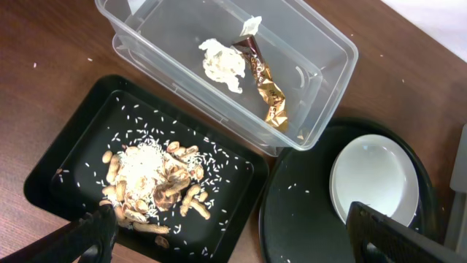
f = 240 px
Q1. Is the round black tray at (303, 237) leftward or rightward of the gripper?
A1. right

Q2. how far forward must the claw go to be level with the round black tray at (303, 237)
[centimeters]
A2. about 20.7 cm

